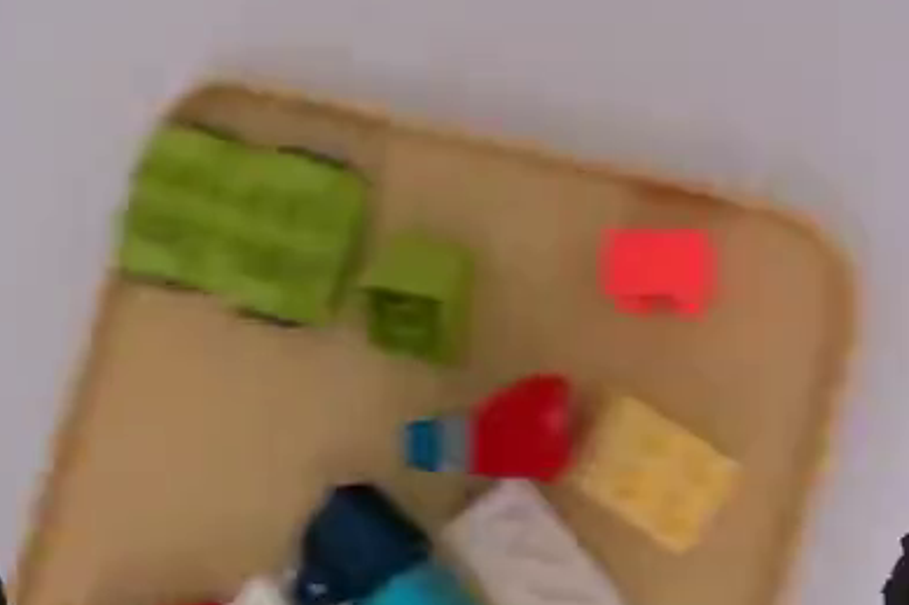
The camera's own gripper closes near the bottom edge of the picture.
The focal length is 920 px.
Query: Question for the scene: gripper goes 29 cm ahead in its facing direction — is the larger still beyond it? True or false?
Result: False
Query: depth from camera for the white block
Measure in centimeters.
Result: Roughly 28.8 cm
Query: how far do the fingers have to go forward to get to the smaller
Measure in centimeters.
Result: Roughly 19.7 cm
Query: is the larger left of the jaws
True or false?
Result: True
Query: I need to center on the white block. Shift left or right?
Result: Right
Query: If I wanted my jaws lined up with the smaller, how far would I slide sideways in centimeters?
Result: Left: 0.9 cm
